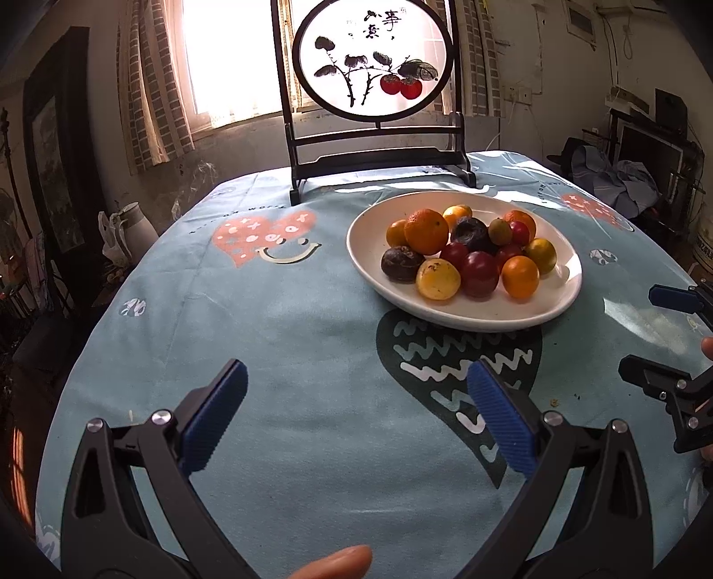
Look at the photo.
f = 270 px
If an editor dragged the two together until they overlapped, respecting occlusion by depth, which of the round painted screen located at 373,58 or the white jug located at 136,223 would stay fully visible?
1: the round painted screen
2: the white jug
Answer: 1
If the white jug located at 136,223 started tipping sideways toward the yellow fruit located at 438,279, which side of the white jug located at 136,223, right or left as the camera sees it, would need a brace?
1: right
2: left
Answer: 1
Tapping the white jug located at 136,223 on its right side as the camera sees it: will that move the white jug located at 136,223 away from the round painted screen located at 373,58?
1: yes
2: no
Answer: 1
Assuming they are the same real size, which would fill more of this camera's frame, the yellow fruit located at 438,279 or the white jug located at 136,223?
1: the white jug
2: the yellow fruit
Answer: 2
